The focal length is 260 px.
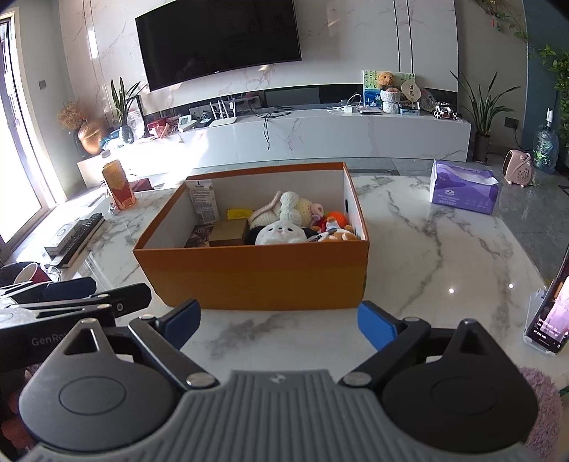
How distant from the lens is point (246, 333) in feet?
1.10

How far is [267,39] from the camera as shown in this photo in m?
1.41

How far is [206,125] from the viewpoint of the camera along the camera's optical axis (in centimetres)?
179.8

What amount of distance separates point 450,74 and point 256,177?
1.95 metres

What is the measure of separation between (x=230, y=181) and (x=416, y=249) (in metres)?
0.35

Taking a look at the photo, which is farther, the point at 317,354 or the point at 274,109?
the point at 274,109

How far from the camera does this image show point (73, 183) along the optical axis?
2143 mm

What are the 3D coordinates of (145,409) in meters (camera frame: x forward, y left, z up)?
(0.044, 0.029, -0.037)

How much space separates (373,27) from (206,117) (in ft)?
4.73

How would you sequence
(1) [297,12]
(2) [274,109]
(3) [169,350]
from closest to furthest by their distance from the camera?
(3) [169,350]
(1) [297,12]
(2) [274,109]

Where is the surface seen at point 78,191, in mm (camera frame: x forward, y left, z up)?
(2197, 2155, 519)

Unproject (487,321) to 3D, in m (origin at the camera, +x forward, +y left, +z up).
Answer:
(0.278, -0.290, -0.114)

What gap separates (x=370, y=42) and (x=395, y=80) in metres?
0.32

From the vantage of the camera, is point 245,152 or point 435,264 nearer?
point 435,264

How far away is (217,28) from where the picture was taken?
4.484ft

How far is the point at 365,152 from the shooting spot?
5.576 feet

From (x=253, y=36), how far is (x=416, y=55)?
1153 millimetres

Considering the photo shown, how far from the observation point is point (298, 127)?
167.0cm

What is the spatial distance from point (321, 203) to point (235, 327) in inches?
10.66

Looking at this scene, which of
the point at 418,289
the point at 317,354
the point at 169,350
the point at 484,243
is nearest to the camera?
the point at 169,350

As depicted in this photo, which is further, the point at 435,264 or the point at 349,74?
the point at 349,74

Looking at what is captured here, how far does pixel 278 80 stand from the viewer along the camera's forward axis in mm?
1683

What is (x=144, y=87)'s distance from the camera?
1.76 m
